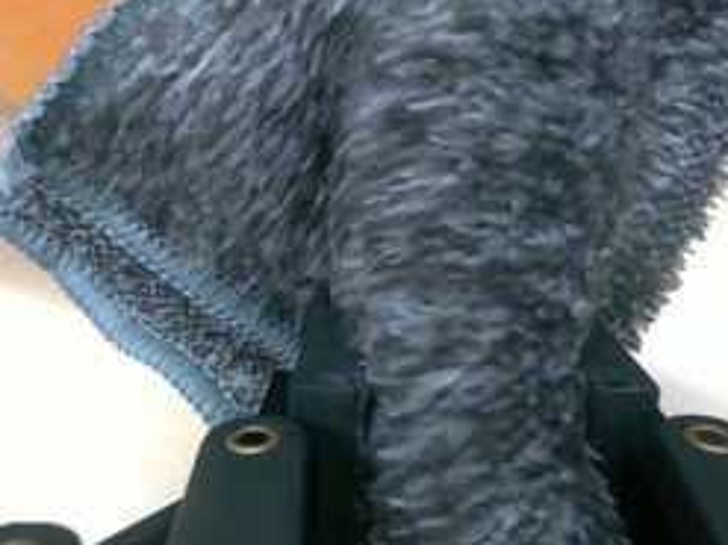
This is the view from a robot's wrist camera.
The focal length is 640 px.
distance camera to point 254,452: 0.067 metres.
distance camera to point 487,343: 0.071 metres.
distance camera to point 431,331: 0.071 metres.
